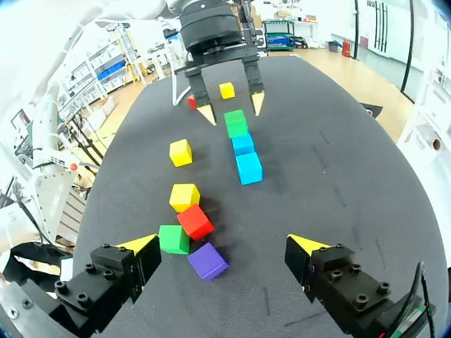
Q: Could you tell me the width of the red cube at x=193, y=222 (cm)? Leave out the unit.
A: 3.0
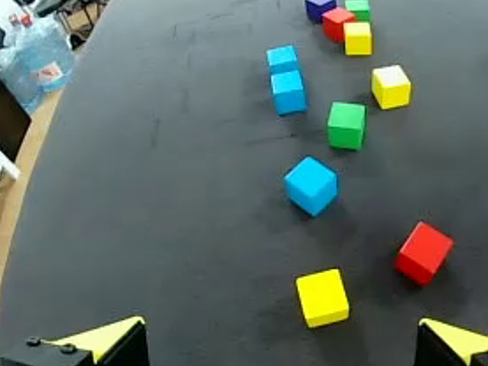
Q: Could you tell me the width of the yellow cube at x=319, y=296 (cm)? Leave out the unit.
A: 3.1
